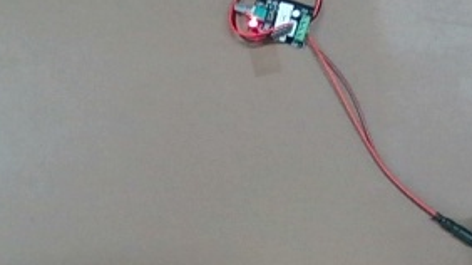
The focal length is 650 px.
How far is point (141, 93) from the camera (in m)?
0.563
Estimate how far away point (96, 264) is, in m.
0.586
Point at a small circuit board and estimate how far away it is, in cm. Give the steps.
Pixel: (282, 14)
Edge pixels: (254, 10), (308, 28)
Size in the image = √((308 − 254)² + (28 − 10)²) = 57 px
True size ≈ 4.8 cm
Distance = focal length × true size ÷ size in the image = 650 × 4.8 ÷ 57 = 54.7 cm
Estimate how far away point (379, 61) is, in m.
0.554
